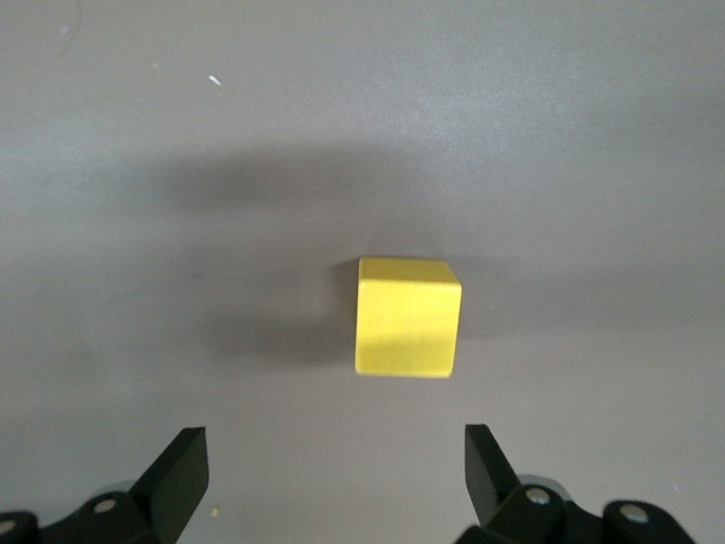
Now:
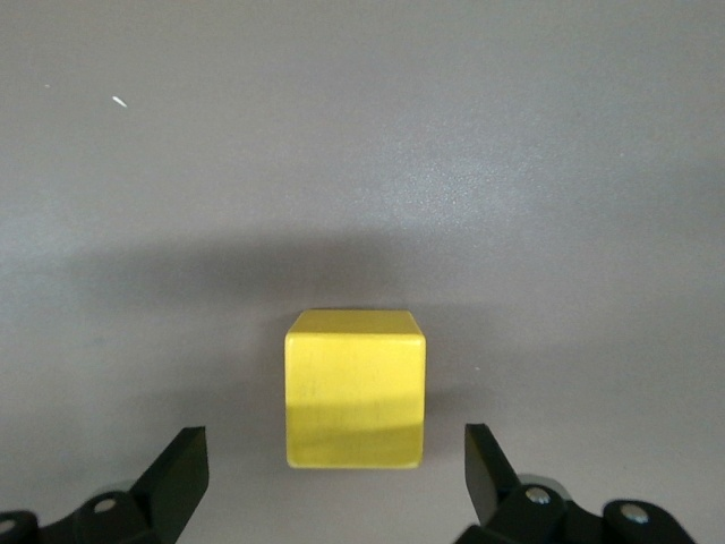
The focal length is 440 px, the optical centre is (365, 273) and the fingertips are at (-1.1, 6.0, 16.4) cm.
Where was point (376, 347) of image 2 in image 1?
[426, 292]
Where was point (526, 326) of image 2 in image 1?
[535, 277]
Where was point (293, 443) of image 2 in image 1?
[361, 358]
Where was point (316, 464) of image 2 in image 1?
[376, 370]
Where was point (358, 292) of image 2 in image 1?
[404, 242]
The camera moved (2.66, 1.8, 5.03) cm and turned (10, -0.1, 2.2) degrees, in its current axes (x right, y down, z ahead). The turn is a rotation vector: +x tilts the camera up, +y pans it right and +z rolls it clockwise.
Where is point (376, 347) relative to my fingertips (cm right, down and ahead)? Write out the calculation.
In image 1: (426, 292)
Lens distortion: small
Corrected for the turn = (426, 292) rotated by (-10, 0.1, -2.2) degrees = (430, 368)
Parallax in x = 430 - 376 = 54 px
Pixels from centre = 430 - 365 = 65 px
Depth = (focal length * move right - pixels from centre * move ahead) / parallax = (440 * 2.66 - 65 * 5.03) / 54 = (1170.4 - 326.95) / 54 = 843.45 / 54 = 15.6 cm
Right of the camera = (x - centre x) * depth / focal length = (376 - 365) * 15.6 / 440 = 0.4 cm
Down from the camera = (y - centre y) * depth / focal length = (347 - 273) * 15.6 / 440 = 2.6 cm
From the fingertips = (right, down, depth) - fingertips = (0.4, 2.6, 15.6) - (-1.1, 6.0, 16.4) = (1.5, -3.4, -0.8) cm
Between the fingers? no
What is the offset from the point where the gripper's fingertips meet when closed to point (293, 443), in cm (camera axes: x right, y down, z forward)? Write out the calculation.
In image 1: (361, 358)
Lens distortion: small
Corrected for the turn = (361, 358) rotated by (-10, 0.1, -2.2) degrees = (367, 441)
Parallax in x = 367 - 293 = 74 px
Pixels from centre = 367 - 365 = 2 px
Depth = (focal length * move right - pixels from centre * move ahead) / parallax = (440 * 2.66 - 2 * 5.03) / 74 = (1170.4 - 10.06) / 74 = 1160.34 / 74 = 15.7 cm
Right of the camera = (x - centre x) * depth / focal length = (293 - 365) * 15.7 / 440 = -2.6 cm
Down from the camera = (y - centre y) * depth / focal length = (443 - 273) * 15.7 / 440 = 6.1 cm
From the fingertips = (right, down, depth) - fingertips = (-2.6, 6.1, 15.7) - (-1.1, 6.0, 16.4) = (-1.5, 0.1, -0.7) cm
Between the fingers? yes
